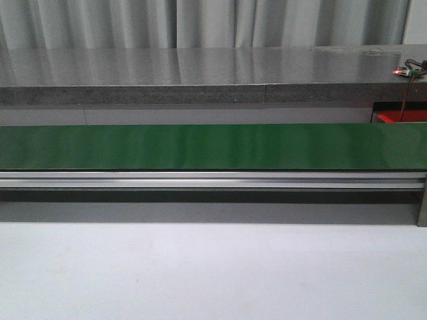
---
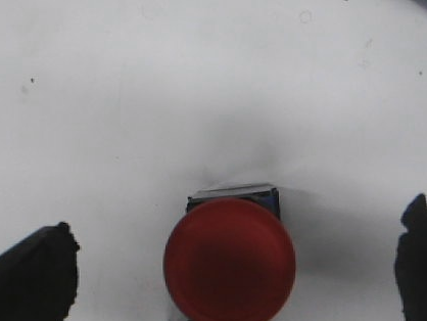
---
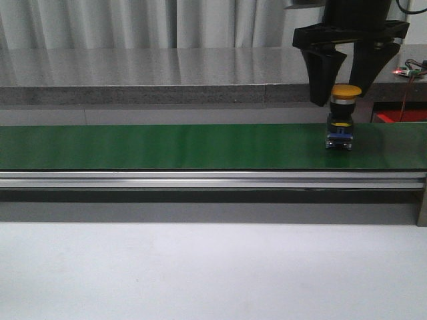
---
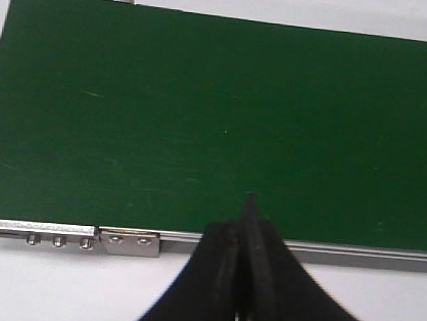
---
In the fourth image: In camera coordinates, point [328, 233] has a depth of 294 millimetres.
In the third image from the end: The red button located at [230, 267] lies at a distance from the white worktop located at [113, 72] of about 114 millimetres.
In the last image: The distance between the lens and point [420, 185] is 309 millimetres.
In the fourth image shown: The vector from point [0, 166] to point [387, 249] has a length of 228 millimetres.
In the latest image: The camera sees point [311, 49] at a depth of 335 millimetres.
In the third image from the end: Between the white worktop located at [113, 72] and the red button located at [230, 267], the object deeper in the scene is the white worktop.
